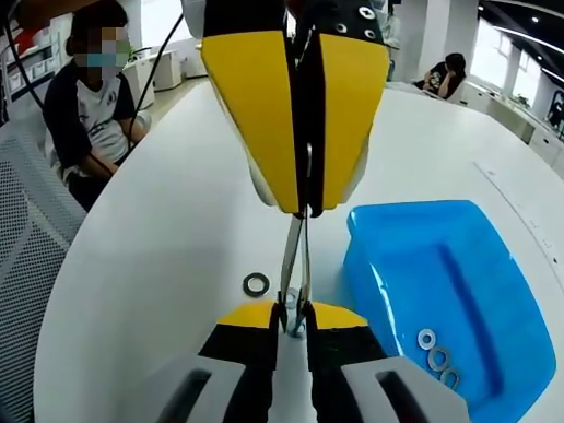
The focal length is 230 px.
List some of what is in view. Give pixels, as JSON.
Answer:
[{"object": "thin metal tweezers", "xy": [291, 251]}]

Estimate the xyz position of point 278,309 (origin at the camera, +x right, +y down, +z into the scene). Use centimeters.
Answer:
(-0.2, 4.4, 9.8)

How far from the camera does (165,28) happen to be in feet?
9.604

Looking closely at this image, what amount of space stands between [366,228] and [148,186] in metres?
0.233

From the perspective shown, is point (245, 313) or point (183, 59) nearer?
point (245, 313)

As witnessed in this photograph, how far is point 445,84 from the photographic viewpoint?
146.1 cm

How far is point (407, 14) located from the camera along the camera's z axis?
2.534 metres

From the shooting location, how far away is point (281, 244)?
185 mm

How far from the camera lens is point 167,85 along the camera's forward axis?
3.329 meters

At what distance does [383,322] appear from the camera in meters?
0.100

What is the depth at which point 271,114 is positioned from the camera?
0.049 m

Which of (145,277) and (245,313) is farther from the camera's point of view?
(145,277)

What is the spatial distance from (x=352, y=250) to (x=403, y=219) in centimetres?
4.4

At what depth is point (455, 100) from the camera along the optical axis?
2.530 m

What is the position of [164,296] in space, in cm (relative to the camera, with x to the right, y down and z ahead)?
(-8.6, 6.3, 14.6)

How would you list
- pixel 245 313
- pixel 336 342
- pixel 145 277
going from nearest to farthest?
pixel 336 342 → pixel 245 313 → pixel 145 277

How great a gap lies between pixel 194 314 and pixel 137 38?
530.4 cm

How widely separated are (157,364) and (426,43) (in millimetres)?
4729
